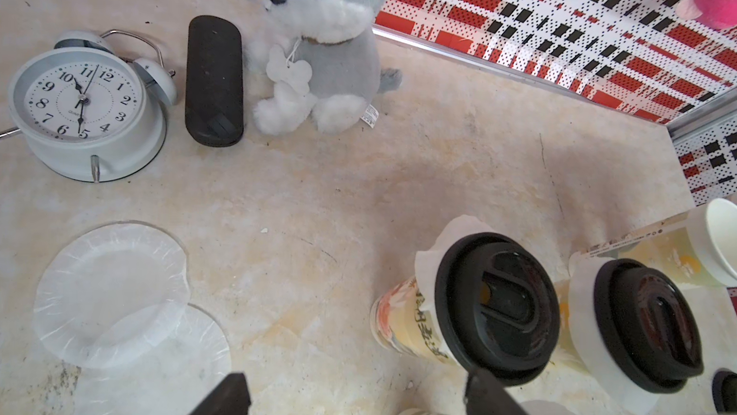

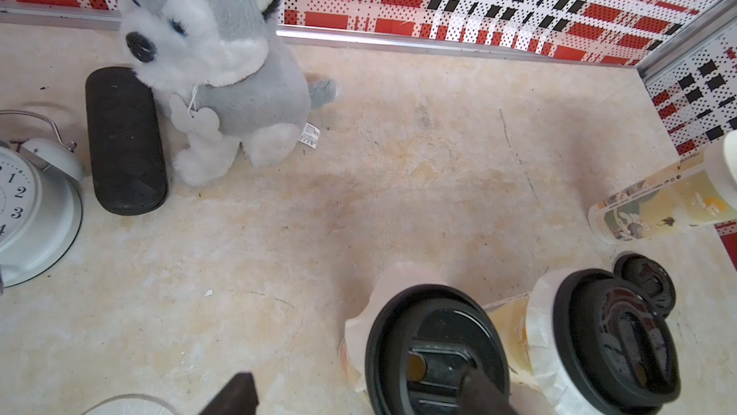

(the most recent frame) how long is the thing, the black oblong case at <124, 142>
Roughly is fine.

159 millimeters.

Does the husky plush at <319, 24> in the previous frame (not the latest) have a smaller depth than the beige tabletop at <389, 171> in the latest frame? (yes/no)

Yes.

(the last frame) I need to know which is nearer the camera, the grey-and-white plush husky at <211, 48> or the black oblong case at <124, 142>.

The grey-and-white plush husky.

